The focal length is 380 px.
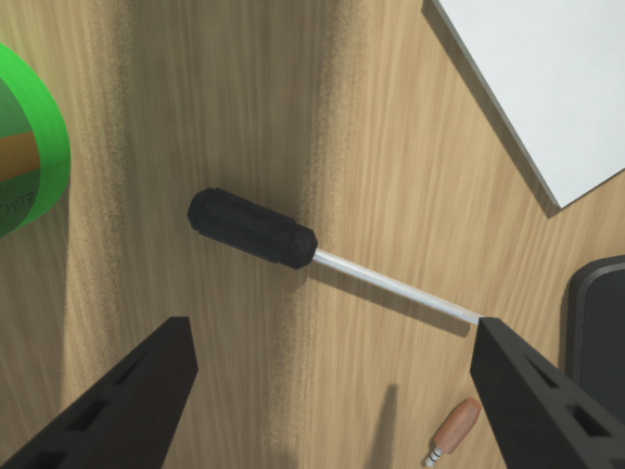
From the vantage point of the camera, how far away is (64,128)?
121mm

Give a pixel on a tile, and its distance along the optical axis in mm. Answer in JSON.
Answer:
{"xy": [568, 62], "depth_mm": 108}

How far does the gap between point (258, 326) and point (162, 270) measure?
0.043 m

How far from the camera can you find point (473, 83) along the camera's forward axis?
0.377 ft

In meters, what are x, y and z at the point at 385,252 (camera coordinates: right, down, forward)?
(0.027, 0.007, 0.138)

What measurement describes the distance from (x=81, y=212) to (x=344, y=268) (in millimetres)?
93

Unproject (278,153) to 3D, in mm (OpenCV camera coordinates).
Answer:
(-11, -27, 124)

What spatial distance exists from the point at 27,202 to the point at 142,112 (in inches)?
1.67

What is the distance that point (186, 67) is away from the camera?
0.114m

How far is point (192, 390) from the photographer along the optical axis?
16.6cm

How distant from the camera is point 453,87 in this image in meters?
0.115

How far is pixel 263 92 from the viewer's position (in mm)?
117

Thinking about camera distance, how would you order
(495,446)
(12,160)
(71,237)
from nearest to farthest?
(12,160) < (71,237) < (495,446)

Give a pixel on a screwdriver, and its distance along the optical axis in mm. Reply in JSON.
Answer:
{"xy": [290, 243], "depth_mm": 121}

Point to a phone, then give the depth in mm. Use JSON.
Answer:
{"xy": [623, 340], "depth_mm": 143}

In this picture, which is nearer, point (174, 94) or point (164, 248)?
point (174, 94)

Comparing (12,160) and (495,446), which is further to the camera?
(495,446)

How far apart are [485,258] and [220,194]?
0.320 feet

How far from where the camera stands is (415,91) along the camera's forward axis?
0.381ft

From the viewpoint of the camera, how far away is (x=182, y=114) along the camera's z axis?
12.0 centimetres

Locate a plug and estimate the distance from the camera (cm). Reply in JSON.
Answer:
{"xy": [455, 429], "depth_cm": 16.2}
